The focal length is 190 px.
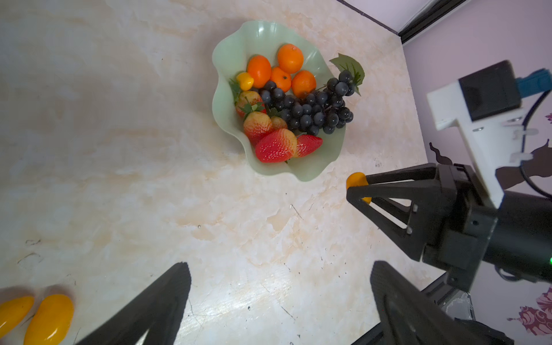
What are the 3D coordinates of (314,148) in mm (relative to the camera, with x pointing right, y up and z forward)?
(54, 22, 293)

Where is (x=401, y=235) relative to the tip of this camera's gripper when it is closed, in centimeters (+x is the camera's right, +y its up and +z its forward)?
(11.2, -1.0, 8.1)

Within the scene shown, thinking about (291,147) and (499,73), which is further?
(291,147)

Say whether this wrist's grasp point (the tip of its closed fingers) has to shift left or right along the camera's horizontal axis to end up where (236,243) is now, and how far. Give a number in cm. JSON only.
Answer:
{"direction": "left", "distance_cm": 5.9}

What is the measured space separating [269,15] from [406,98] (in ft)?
1.575

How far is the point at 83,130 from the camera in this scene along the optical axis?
0.683 feet

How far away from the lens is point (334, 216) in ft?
1.208

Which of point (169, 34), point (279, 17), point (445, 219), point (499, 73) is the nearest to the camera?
point (499, 73)

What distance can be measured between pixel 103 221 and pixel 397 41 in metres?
0.849

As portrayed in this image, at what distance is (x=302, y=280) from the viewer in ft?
1.021

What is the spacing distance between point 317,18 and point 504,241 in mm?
487

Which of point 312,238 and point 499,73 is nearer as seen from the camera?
point 499,73

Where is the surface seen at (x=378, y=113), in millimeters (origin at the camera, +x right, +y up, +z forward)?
(260, 124, 508)

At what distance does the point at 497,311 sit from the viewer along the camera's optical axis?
53.7 cm

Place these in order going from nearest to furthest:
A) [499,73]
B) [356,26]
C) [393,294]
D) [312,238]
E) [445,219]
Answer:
[393,294], [499,73], [445,219], [312,238], [356,26]

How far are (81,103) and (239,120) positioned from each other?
17.4 centimetres

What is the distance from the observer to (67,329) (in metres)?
0.173

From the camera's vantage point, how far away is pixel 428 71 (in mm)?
652

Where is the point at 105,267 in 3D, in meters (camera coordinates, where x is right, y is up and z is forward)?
(-0.179, -0.100, 0.199)

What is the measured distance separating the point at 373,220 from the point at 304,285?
7.26 inches

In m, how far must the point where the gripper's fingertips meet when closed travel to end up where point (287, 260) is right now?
0.228

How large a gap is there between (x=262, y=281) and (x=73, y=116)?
293mm

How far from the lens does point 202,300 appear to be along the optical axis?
237mm

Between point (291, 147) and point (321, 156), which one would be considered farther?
point (321, 156)

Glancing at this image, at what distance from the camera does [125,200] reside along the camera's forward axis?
216mm

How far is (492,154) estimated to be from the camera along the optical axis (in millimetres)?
140

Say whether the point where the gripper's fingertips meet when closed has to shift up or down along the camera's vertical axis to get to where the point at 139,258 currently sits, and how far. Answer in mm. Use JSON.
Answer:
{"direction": "down", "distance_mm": 47}
